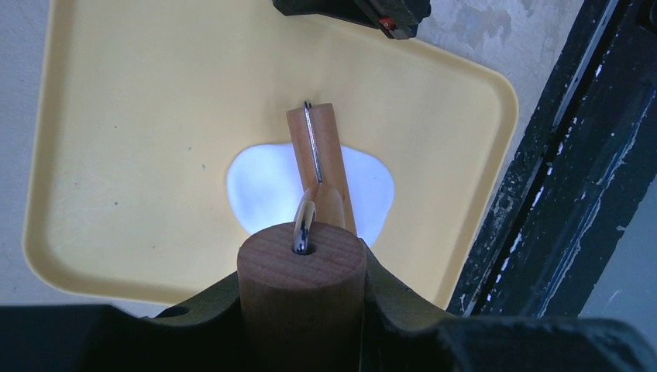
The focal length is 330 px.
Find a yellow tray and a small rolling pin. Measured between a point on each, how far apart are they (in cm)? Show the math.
Yellow tray: pixel (177, 75), depth ≈ 20.7 cm
Small rolling pin: pixel (300, 261), depth ≈ 8.9 cm
Offset across the image ≈ 12.7 cm
Depth offset = 20.7 − 8.9 = 11.8 cm
Straight-line distance = √(offset across the image² + depth offset²) = √(12.7² + 11.8²) = 17.3 cm
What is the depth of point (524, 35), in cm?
25.5
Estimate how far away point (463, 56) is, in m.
0.248
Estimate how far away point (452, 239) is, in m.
0.286
